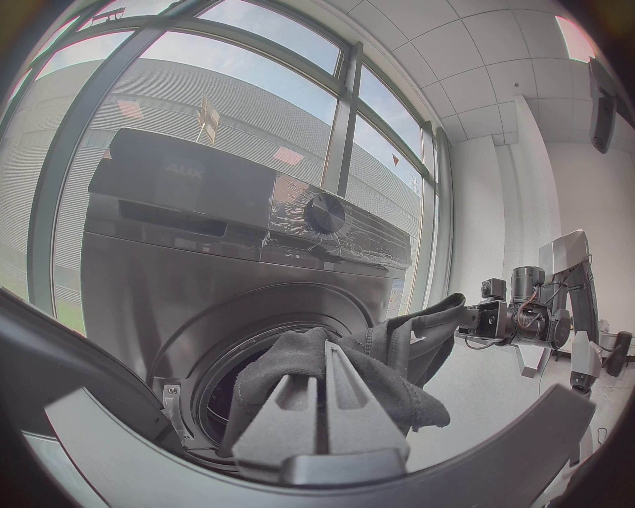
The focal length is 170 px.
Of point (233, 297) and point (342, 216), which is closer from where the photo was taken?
point (233, 297)

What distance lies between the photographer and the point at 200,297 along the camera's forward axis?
0.167 metres

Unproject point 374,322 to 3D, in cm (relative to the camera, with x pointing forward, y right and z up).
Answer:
(35.5, 12.6, -15.5)

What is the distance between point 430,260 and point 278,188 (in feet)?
6.919

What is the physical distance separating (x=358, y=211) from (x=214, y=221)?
0.772 feet

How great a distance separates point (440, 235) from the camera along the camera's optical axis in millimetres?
1896

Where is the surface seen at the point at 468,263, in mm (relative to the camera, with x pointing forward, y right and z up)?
(1816, 1999, -146)

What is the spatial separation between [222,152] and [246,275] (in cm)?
15.2

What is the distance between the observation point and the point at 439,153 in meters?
1.947

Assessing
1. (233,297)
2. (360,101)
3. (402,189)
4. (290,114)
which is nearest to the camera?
(233,297)

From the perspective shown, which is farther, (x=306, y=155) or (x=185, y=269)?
(x=306, y=155)

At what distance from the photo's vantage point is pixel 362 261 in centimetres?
30.7

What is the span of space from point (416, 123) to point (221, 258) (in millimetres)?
2889

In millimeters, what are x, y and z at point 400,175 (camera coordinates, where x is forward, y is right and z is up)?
(1571, 853, 793)

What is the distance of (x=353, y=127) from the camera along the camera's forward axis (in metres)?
1.004

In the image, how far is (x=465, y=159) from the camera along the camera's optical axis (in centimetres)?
189.0

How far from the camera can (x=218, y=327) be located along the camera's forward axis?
182 millimetres

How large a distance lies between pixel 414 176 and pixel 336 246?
205.1 centimetres

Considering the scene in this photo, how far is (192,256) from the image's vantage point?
0.159 meters

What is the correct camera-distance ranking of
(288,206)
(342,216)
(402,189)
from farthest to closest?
1. (402,189)
2. (342,216)
3. (288,206)

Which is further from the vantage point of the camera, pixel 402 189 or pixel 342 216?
pixel 402 189

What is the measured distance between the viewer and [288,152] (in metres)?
0.929

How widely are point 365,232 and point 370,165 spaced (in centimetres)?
123.6
